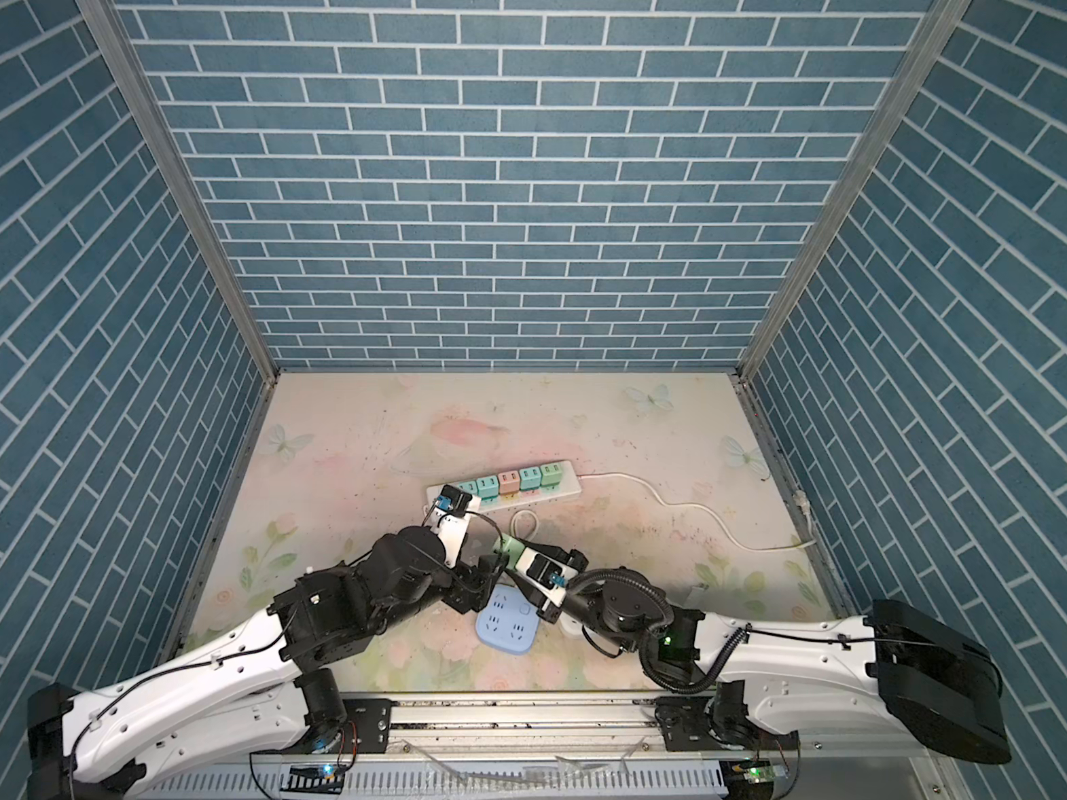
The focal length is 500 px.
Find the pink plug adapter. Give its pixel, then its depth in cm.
(509, 482), 95.0 cm
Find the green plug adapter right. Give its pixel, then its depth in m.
(551, 475), 0.966 m
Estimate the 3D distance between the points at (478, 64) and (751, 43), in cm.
41.3
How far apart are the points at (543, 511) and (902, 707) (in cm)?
60.9
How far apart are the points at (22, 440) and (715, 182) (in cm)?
111.9
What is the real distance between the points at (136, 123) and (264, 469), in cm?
64.4
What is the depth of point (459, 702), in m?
0.79
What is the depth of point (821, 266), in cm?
101.2
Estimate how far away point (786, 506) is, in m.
1.02
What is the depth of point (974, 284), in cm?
68.1
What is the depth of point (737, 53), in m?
0.76
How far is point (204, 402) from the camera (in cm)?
100.1
